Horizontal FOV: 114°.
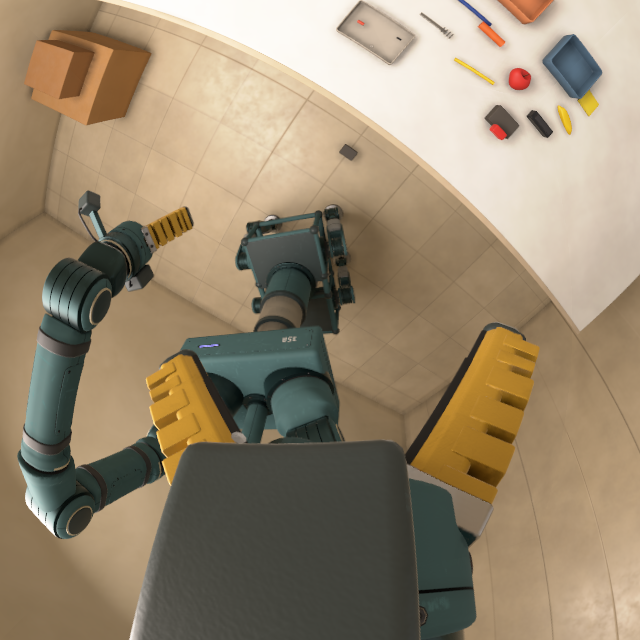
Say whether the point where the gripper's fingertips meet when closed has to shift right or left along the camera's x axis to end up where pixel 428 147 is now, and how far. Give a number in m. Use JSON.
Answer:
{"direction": "right", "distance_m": 0.254}

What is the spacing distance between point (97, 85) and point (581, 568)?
2955 mm

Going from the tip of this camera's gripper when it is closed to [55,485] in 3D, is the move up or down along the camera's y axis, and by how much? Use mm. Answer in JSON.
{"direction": "down", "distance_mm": 197}

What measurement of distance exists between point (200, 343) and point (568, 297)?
116.4 cm

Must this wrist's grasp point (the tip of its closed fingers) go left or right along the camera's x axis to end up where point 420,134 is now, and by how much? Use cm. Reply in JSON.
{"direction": "right", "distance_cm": 23.1}

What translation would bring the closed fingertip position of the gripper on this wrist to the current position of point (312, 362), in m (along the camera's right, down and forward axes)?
(-0.024, 0.074, 0.569)

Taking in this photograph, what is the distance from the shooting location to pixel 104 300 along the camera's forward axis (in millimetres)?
296

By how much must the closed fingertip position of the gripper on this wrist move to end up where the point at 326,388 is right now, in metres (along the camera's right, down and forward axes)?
(0.007, 0.134, 0.574)

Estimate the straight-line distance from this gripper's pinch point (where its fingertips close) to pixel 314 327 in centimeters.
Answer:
62.0

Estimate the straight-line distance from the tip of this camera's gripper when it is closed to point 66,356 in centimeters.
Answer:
31.4

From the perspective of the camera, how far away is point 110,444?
1134 millimetres

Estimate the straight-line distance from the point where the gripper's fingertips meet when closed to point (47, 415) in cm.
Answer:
35.8

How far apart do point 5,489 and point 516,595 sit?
226.9 centimetres

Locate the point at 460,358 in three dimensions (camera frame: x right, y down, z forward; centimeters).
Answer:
(97.4, 26.7, 207.3)

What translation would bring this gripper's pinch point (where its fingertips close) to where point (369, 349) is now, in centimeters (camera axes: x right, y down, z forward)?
(31.8, 17.5, 196.0)

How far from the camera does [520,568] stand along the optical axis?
1.002 m

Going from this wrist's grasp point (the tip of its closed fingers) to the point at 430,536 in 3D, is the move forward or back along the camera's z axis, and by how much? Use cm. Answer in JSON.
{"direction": "back", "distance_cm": 8.0}

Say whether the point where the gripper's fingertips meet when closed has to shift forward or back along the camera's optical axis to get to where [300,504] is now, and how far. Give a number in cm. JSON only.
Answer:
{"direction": "back", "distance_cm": 9.7}

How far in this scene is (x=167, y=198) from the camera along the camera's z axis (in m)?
1.547

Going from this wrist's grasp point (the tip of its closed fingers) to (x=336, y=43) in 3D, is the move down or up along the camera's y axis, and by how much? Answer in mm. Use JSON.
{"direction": "up", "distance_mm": 639}
